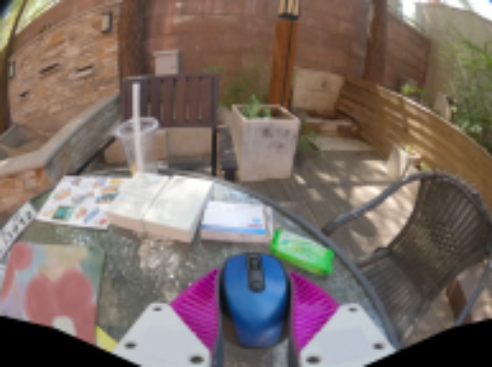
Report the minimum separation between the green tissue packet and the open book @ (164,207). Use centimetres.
about 10.7cm
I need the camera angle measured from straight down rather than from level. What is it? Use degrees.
about 54 degrees
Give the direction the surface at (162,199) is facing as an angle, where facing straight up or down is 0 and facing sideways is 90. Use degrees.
about 1 degree
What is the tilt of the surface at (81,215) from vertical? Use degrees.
about 89 degrees
